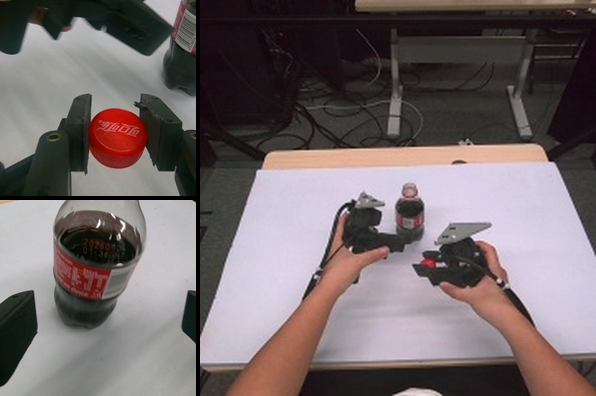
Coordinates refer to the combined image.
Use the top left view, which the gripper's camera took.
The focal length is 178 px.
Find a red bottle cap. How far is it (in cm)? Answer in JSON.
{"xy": [117, 141], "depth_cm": 7.2}
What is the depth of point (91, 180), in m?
0.17
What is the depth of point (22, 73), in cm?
24.9
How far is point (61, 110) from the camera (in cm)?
21.1
